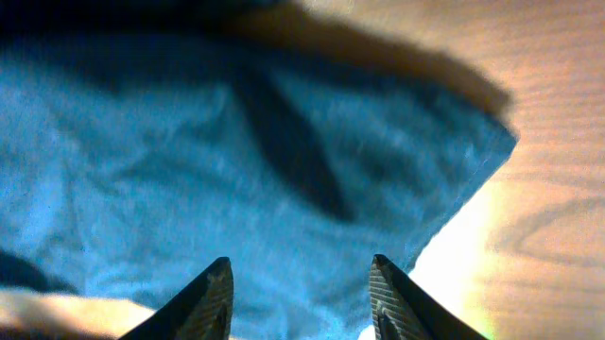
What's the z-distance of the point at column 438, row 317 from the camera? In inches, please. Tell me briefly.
The camera is 2.4 inches from the point at column 438, row 317.
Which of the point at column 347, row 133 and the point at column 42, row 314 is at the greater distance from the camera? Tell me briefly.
The point at column 42, row 314 lies farther out.
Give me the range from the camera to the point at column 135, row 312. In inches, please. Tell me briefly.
Maybe 12.1 inches.
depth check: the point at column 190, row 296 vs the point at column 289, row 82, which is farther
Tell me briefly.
It would be the point at column 289, row 82.
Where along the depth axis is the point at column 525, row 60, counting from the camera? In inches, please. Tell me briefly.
About 4.9 inches.
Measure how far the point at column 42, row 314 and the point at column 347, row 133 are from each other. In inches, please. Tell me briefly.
Somewhere around 16.5 inches.
